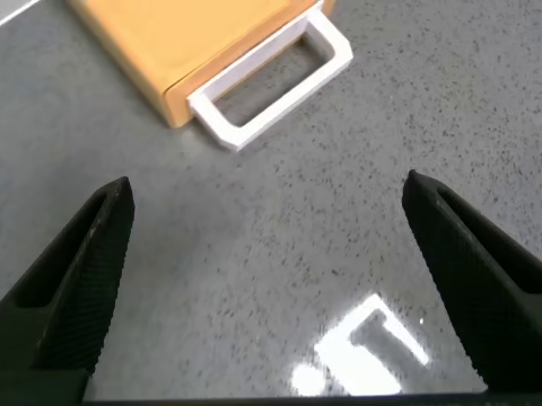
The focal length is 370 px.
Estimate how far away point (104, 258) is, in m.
0.095
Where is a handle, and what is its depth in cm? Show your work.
Location: (312, 26)
Endpoints: (207, 128), (337, 30)
Span in the image = √((337 − 207)² + (128 − 30)²) = 163 px
Actual span ≈ 14.7 cm
Distance from the camera = focal length × actual span ÷ span in the image = 370 × 14.7 ÷ 163 = 33.4 cm
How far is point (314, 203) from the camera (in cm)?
33.6
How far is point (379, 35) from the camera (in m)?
0.370
